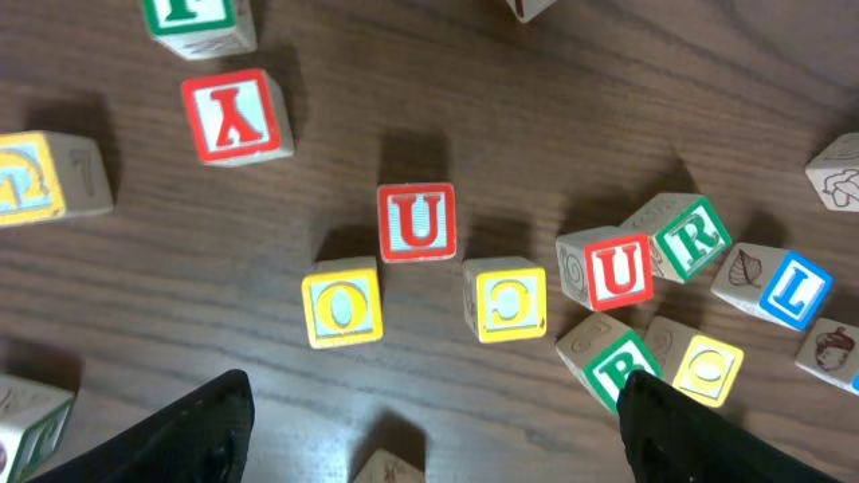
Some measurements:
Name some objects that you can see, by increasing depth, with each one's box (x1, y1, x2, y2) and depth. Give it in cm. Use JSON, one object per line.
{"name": "wooden letter block", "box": [0, 131, 113, 227], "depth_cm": 15.4}
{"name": "wooden letter block", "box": [142, 0, 258, 60], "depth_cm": 15.4}
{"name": "wooden letter block", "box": [183, 68, 294, 166], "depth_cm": 16.0}
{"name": "wooden letter block", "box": [0, 374, 75, 483], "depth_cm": 17.2}
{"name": "wooden letter block", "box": [302, 256, 384, 349], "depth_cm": 17.4}
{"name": "wooden letter block", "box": [377, 182, 456, 263], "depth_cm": 17.5}
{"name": "wooden letter block", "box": [463, 256, 546, 343], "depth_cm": 18.4}
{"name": "wooden letter block", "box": [556, 227, 654, 311], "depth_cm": 18.8}
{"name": "wooden letter block", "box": [621, 193, 731, 283], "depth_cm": 19.2}
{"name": "wooden letter block", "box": [556, 314, 662, 413], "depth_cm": 19.5}
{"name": "wooden letter block", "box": [644, 317, 744, 408], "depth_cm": 20.1}
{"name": "wooden letter block", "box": [711, 243, 832, 331], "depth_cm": 20.3}

